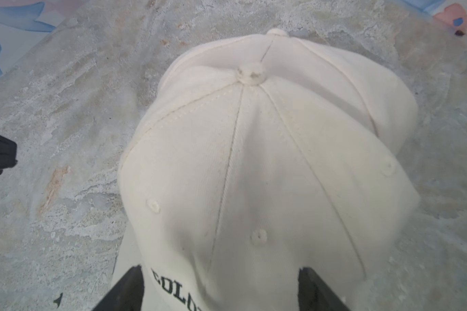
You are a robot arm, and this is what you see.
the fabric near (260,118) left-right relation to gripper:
right
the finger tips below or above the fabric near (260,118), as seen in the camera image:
below
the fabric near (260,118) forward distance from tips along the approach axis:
0.05 m
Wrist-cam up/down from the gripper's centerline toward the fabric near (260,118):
up
